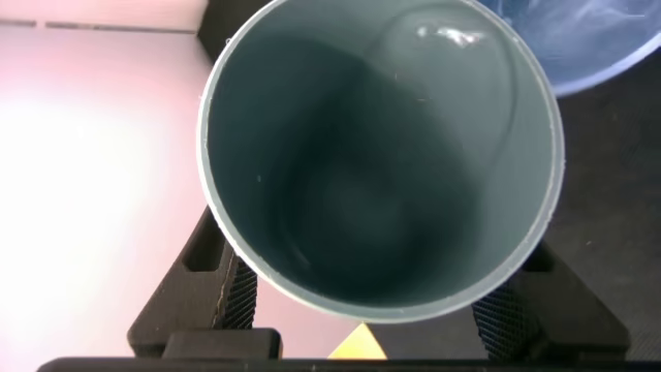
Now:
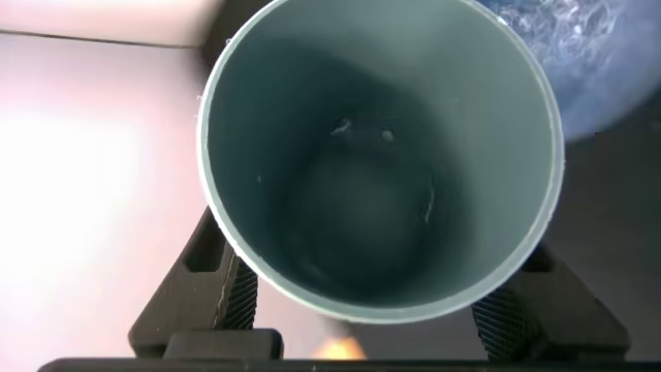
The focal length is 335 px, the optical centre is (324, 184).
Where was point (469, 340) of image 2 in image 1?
hidden
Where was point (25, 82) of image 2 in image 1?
[30, 73]
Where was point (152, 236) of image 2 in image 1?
[164, 227]
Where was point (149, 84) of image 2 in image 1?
[156, 71]
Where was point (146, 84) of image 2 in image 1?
[153, 71]
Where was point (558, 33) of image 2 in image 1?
out of view
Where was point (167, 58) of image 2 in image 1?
[174, 44]
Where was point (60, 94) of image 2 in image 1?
[66, 84]
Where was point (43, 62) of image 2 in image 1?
[48, 52]
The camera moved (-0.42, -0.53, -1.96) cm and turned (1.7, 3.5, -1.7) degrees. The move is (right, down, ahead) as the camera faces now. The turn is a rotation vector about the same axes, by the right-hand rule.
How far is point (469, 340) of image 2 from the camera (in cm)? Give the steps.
Match in image 1: hidden, so can't triangulate
Estimated depth ≈ 25.8 cm
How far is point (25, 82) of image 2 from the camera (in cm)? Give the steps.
Match in image 1: (30, 73)
Lens distortion: small
Corrected for the turn = (30, 73) rotated by (-1.7, -3.5, 1.7) degrees = (-1, 69)
Shift in x = -1 - 25 = -26 px
Pixels from centre = -1 - 324 = -325 px
Depth = (focal length · move right - pixels from centre · move ahead) / shift = (335 · (-0.42) - (-325) · (-1.96)) / (-26) = (-140.7 - 637) / (-26) = -777.7 / (-26) = 29.9 cm
